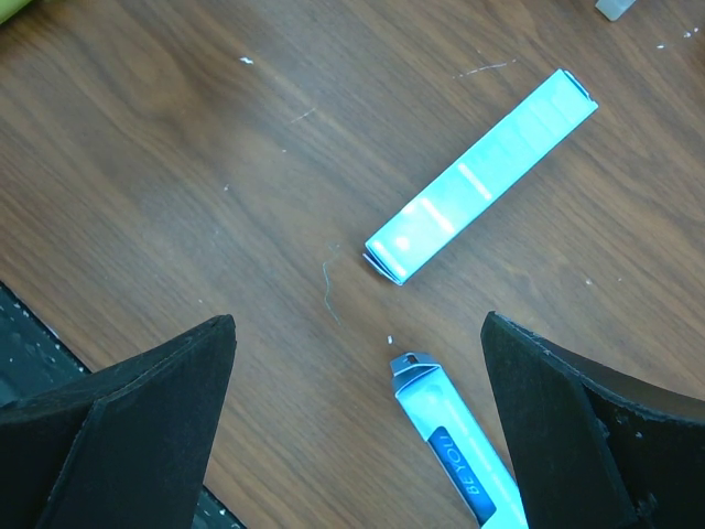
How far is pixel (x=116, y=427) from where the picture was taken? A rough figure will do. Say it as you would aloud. Eight centimetres.
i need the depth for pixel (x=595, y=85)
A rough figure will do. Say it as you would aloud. Twenty-nine centimetres.
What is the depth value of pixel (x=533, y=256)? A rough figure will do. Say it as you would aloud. Twenty-nine centimetres.
